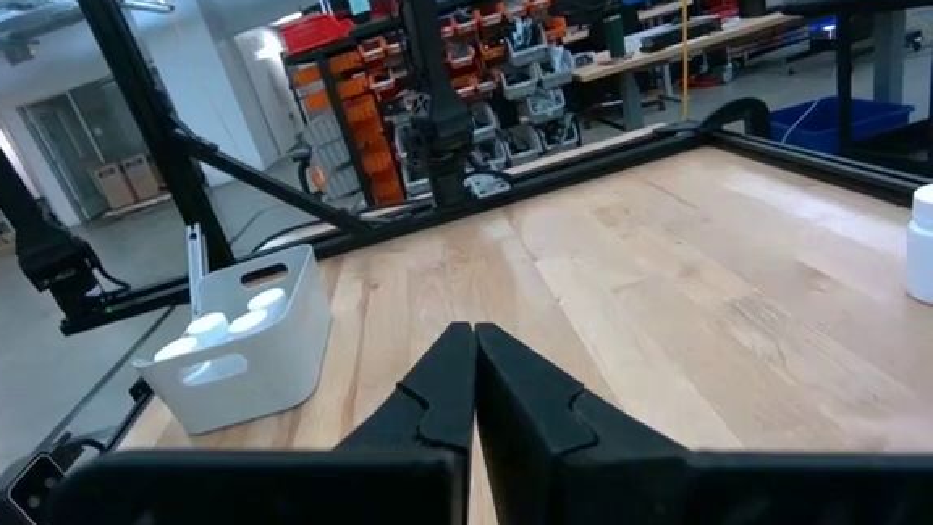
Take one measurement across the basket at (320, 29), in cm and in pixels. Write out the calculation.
True size ≈ 34.6 cm
Edges: (284, 40), (349, 20)
Size in pixels = sqrt((349 - 284)^2 + (40 - 20)^2) = 68 px
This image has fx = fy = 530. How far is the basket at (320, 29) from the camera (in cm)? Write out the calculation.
Depth = focal length * true size / size in pixels = 530 * 34.6 / 68 = 269.7 cm
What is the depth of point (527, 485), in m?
0.07
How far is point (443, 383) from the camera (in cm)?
7.5
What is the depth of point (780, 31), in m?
2.30
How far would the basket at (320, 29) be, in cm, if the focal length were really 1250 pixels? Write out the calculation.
Depth = focal length * true size / size in pixels = 1250 * 34.6 / 68 = 636.0 cm
